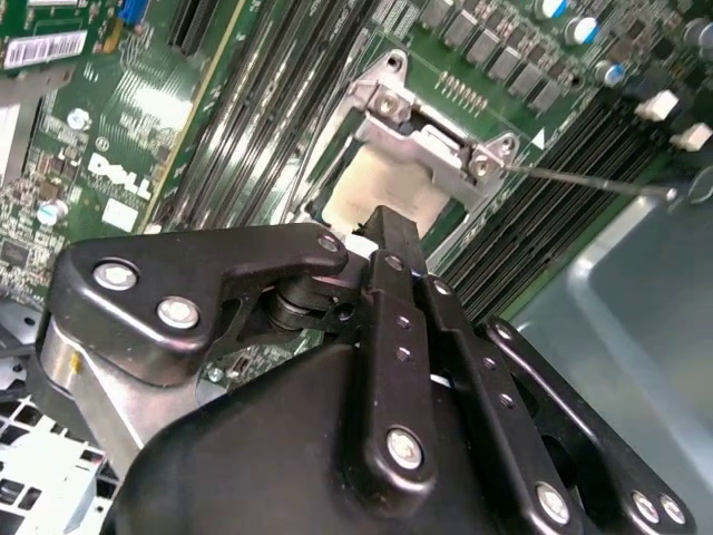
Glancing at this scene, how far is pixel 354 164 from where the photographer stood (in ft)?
0.57

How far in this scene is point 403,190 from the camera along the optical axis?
17.9 centimetres

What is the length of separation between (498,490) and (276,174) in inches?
5.72

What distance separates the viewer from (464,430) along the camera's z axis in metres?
0.08

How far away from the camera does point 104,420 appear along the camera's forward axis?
6.7cm

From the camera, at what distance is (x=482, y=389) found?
0.276 ft

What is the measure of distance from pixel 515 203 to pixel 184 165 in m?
0.14

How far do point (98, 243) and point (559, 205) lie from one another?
0.18 m

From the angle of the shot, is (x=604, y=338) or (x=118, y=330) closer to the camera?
(x=118, y=330)

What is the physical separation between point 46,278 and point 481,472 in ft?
0.72

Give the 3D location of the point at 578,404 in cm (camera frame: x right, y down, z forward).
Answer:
(5.4, 3.3, 10.5)

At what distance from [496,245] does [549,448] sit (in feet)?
0.36

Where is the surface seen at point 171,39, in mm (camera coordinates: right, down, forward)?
(-62, -77, 149)

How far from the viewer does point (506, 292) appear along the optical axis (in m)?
0.21

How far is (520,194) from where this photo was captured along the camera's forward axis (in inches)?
7.29

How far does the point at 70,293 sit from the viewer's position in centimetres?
6.4

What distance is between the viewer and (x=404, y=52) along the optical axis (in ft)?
0.53

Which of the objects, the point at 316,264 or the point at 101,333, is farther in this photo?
the point at 316,264

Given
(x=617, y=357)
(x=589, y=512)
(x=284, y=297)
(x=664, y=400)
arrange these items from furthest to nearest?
(x=617, y=357) > (x=664, y=400) > (x=284, y=297) > (x=589, y=512)

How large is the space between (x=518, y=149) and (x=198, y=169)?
13.0cm

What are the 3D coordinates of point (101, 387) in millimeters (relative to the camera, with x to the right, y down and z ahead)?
(-38, 18, 65)

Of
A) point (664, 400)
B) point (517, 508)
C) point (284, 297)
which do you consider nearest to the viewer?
point (517, 508)

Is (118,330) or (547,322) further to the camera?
(547,322)
